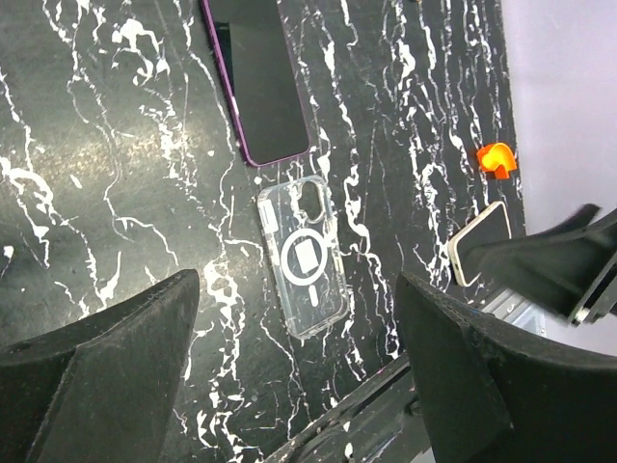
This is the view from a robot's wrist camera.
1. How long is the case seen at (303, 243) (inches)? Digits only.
6.0
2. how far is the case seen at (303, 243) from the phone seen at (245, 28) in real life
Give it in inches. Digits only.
7.8
